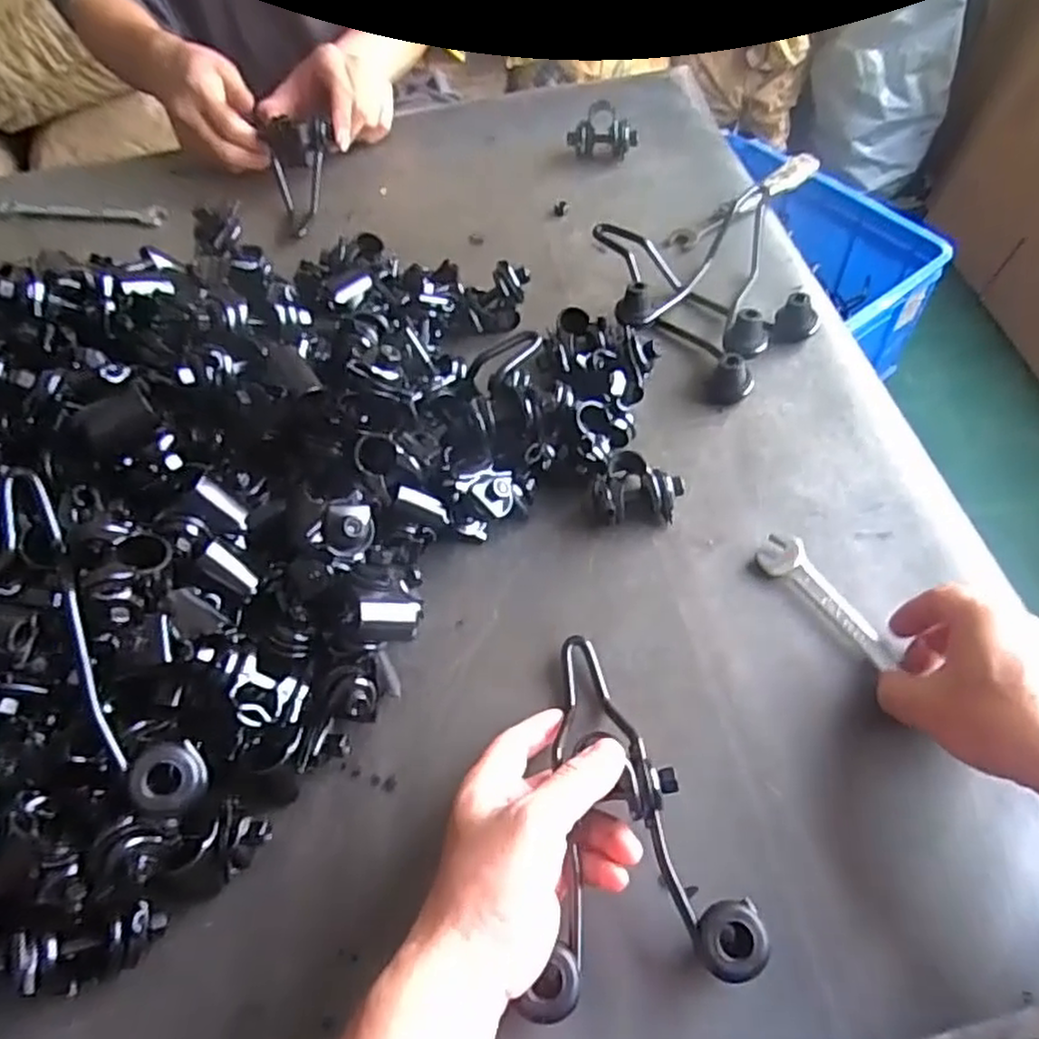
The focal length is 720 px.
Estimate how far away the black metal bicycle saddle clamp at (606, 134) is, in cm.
70.6
